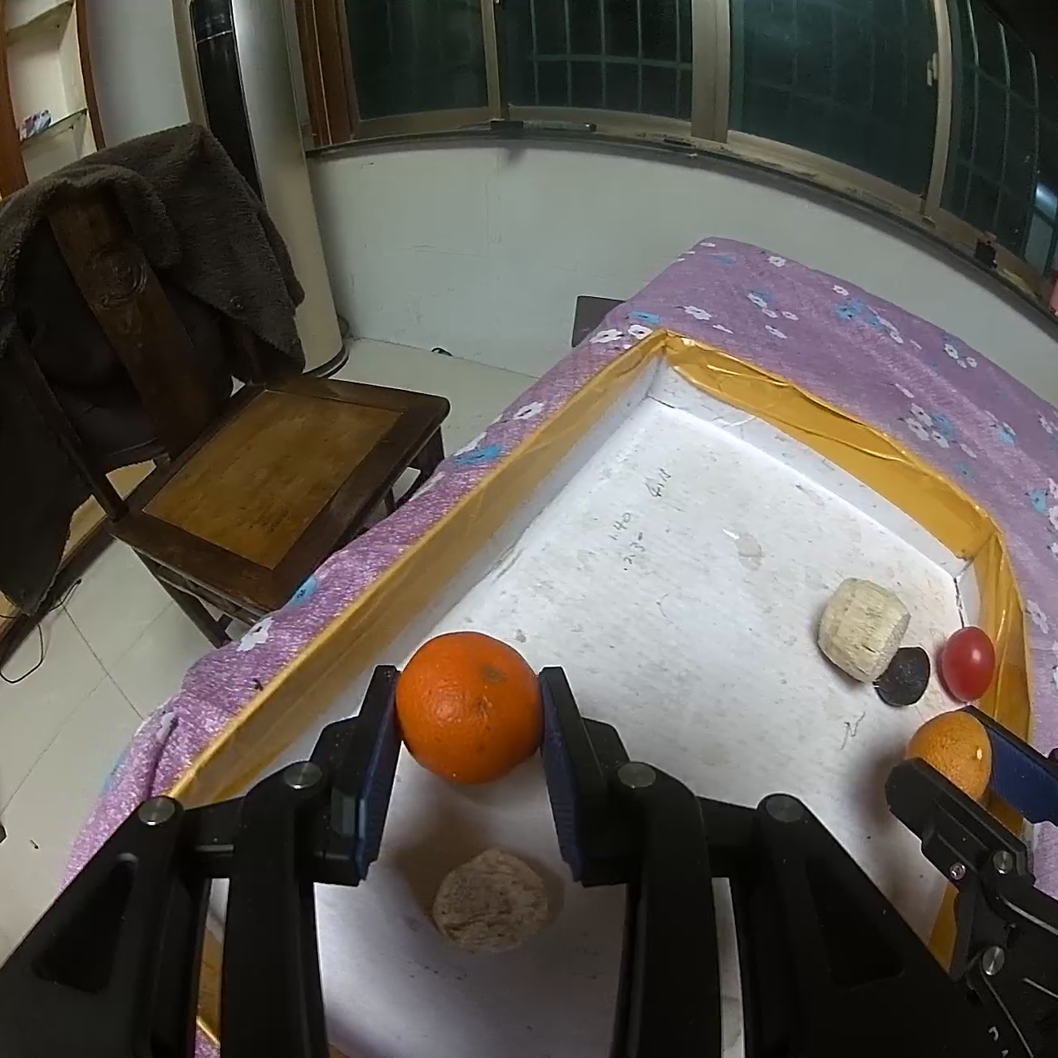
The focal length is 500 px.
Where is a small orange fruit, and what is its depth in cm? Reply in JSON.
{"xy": [467, 699], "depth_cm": 9.6}
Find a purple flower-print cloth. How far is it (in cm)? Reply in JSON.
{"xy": [856, 351], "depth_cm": 31.6}
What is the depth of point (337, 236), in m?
1.52
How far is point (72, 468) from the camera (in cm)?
52.1
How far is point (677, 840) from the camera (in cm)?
6.0
